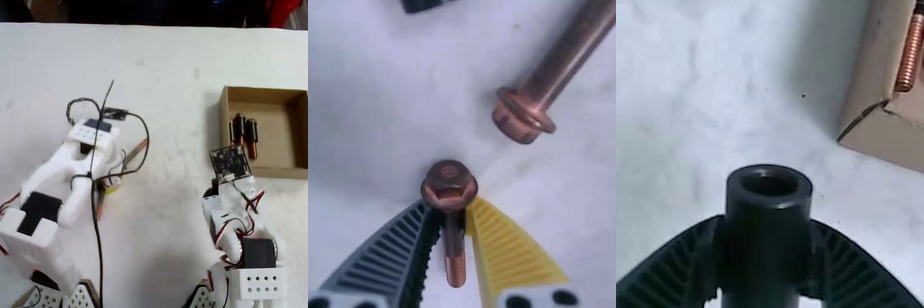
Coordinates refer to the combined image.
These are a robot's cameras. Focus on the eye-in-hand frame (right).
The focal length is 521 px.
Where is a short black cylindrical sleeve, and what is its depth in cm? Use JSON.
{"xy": [766, 284], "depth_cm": 12.1}
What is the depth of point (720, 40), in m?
0.204
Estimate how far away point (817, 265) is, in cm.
12.1
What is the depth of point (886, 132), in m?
0.173
